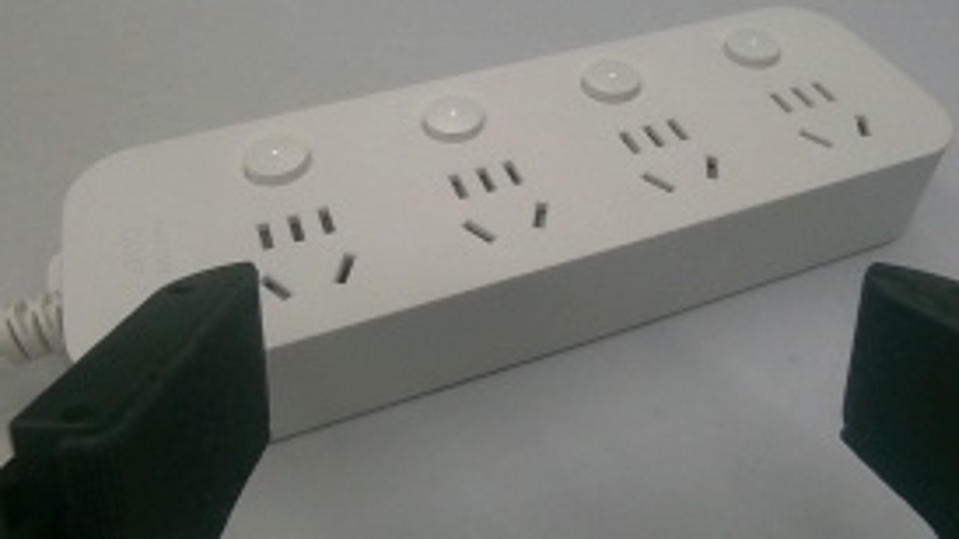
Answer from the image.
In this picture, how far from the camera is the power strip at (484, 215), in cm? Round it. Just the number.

16

